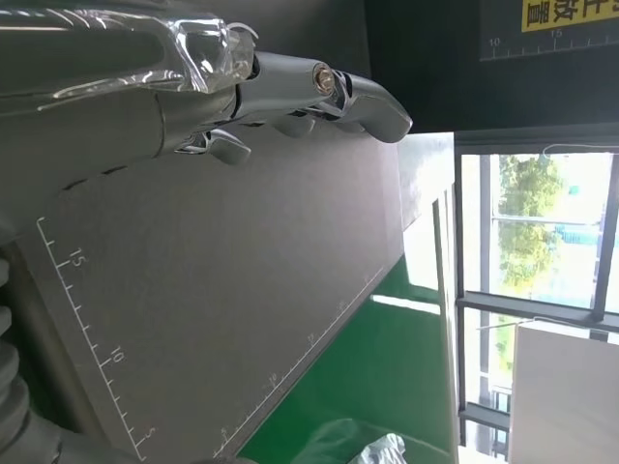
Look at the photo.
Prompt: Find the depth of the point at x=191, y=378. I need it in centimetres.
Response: Approximately 23.5 cm.

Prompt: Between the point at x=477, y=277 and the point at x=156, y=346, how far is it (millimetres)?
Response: 3397 mm or so.

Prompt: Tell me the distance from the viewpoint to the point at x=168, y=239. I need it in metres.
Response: Its depth is about 0.210 m.

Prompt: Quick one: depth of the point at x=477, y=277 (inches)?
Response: The point at x=477, y=277 sits about 129.7 in away.

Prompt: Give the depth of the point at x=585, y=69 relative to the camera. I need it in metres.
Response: Estimated at 0.303 m.

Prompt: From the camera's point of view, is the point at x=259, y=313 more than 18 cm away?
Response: yes

